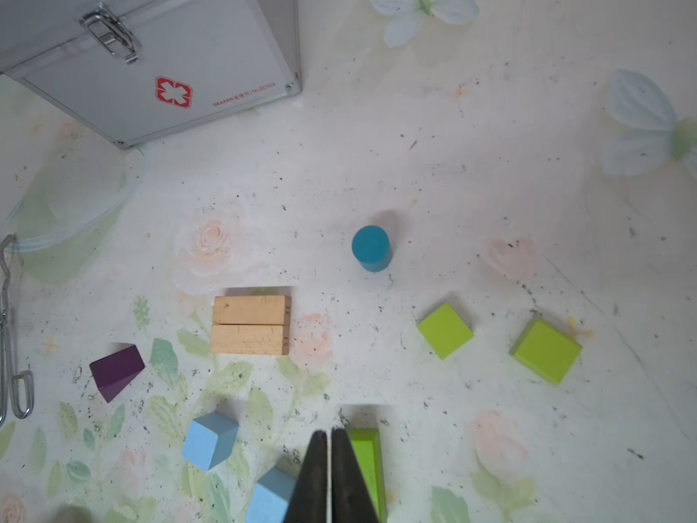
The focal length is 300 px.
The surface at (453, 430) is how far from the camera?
22.4 centimetres
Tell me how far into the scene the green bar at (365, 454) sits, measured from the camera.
20.5 centimetres
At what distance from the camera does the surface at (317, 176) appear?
29.8 centimetres
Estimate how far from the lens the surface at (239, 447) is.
25.4 centimetres
